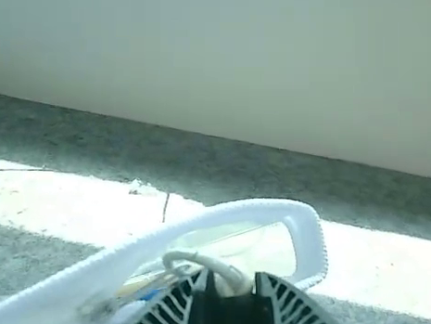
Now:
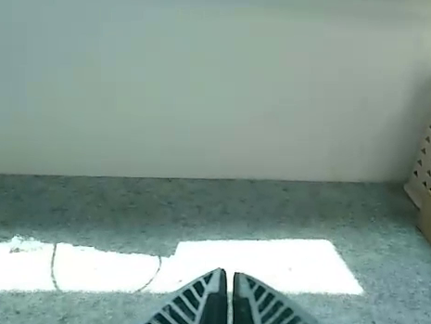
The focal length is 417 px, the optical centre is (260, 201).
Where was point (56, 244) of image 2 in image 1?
[169, 193]
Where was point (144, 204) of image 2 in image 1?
[251, 170]
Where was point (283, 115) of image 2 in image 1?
[411, 101]
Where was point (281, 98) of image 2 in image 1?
[413, 83]
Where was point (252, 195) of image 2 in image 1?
[360, 180]
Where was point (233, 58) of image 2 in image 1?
[371, 32]
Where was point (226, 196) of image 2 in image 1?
[333, 176]
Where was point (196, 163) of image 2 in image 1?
[308, 138]
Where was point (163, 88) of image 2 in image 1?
[292, 56]
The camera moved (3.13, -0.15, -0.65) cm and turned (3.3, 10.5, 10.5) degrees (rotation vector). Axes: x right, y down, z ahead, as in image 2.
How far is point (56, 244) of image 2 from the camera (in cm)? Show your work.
In image 1: (169, 193)
Lens distortion: small
Without the rotation = (169, 193) rotated by (-3.3, -10.5, -10.5) degrees = (87, 242)
Disparity in x = 87 − 56 = 31 px
Pixels from centre = 87 − 260 = -173 px
Depth = (focal length × move right − pixels from centre × move ahead) ÷ disparity = (417 × 3.13 − (-173) × (-0.65)) ÷ 31 = (1305.21 − 112.45) ÷ 31 = 1192.76 ÷ 31 = 38.5 cm
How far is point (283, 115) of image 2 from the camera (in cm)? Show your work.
In image 1: (411, 101)
Lens distortion: small
Without the rotation = (411, 101) rotated by (-3.3, -10.5, -10.5) degrees = (311, 112)
Disparity in x = 311 − 283 = 28 px
Pixels from centre = 311 − 260 = 51 px
Depth = (focal length × move right − pixels from centre × move ahead) ÷ disparity = (417 × 3.13 − 51 × (-0.65)) ÷ 28 = (1305.21 − (-33.15)) ÷ 28 = 1338.36 ÷ 28 = 47.8 cm
